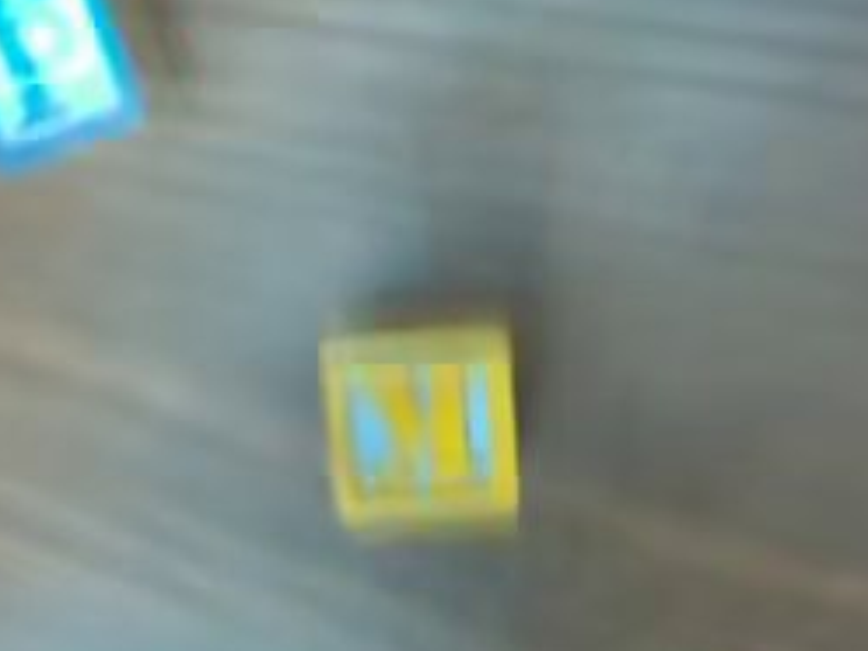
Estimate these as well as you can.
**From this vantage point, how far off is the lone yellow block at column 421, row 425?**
192 millimeters

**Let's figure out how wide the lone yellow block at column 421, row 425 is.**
32 millimeters

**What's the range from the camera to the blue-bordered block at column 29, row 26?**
197 millimeters

